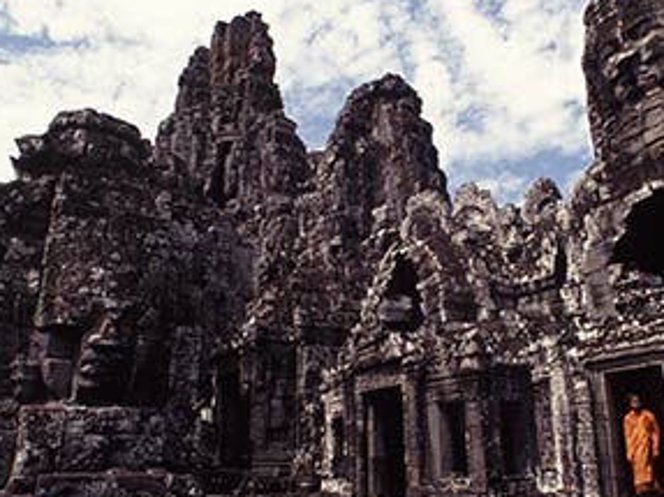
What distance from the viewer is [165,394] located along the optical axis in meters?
5.13

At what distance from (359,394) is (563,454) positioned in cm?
566

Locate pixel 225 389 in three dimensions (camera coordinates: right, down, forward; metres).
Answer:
(-3.09, 4.31, 18.96)

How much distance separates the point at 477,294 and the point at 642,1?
6.79 meters

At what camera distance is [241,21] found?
5626 cm

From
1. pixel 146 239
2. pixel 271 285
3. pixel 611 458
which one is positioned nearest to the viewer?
pixel 146 239

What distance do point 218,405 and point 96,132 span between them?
47.4ft

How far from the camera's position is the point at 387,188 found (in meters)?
26.6

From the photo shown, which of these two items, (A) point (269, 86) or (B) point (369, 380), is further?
(A) point (269, 86)

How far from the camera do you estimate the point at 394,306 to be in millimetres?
14155

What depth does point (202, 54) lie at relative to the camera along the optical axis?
194 feet

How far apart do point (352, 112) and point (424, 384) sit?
18.9 metres

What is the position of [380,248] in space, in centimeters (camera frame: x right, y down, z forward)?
(163, 1, 1895)

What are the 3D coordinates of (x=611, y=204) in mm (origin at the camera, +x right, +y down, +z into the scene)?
(5280, -825, 10616)

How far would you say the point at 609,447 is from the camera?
26.7 ft

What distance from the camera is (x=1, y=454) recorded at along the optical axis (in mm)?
4611

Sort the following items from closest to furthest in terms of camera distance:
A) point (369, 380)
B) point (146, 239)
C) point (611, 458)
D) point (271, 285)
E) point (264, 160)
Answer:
point (146, 239) → point (611, 458) → point (369, 380) → point (271, 285) → point (264, 160)

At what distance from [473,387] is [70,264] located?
8.13m

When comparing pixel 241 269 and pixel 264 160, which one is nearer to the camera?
pixel 241 269

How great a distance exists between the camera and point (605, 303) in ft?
33.1

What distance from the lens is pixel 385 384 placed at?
509 inches

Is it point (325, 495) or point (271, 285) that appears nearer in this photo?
point (325, 495)

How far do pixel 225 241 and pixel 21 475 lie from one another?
115 inches
